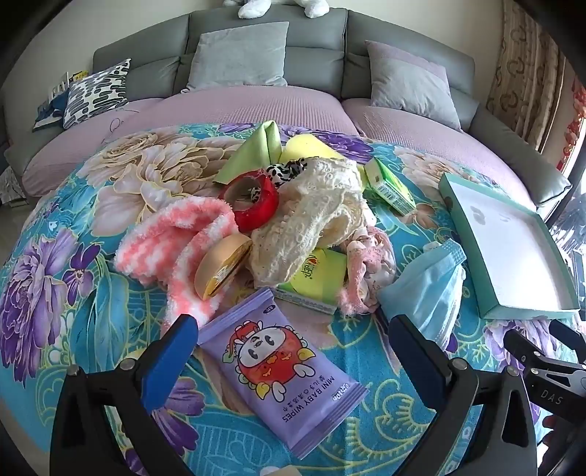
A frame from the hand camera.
Any idea how far the surface at (x=372, y=85) is from the surface at (x=360, y=379)?
90.5 centimeters

Any idea how far the surface at (x=460, y=153) is from the surface at (x=265, y=379)?
69.4 centimeters

Any idea how far the surface at (x=429, y=139) is from the surface at (x=203, y=222)?
61.5 centimeters

how far away is the surface at (x=203, y=222) from the camera in this shot
15.0 centimeters

Give the depth of the surface at (x=372, y=85) relative to the camera.
63.0 centimeters

Let me know the depth of the surface at (x=460, y=153).
45.8 centimeters

